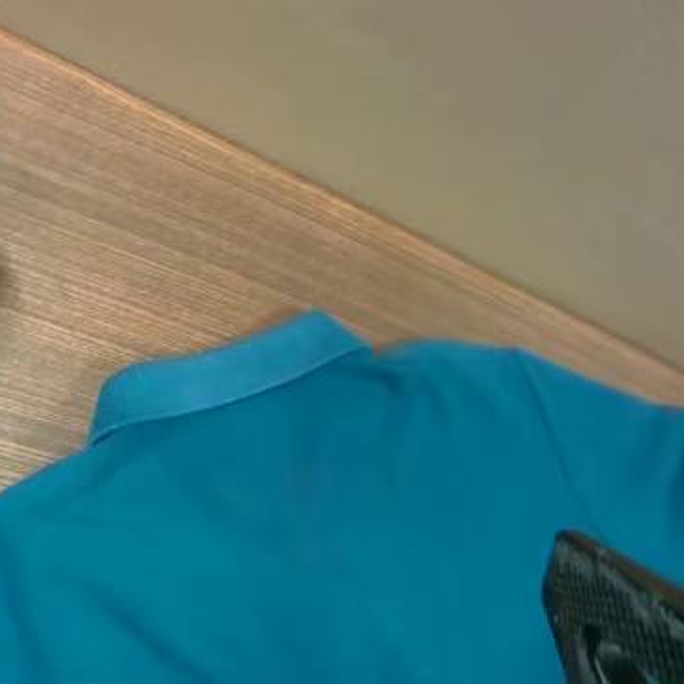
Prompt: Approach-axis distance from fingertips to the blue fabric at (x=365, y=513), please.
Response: 211 mm

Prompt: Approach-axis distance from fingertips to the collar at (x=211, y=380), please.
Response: 243 mm

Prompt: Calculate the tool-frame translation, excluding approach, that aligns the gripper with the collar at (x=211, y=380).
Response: left: 23 mm and down: 106 mm

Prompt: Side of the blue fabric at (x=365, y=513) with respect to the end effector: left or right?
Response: right

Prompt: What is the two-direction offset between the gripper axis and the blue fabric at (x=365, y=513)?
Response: right: 67 mm and down: 178 mm

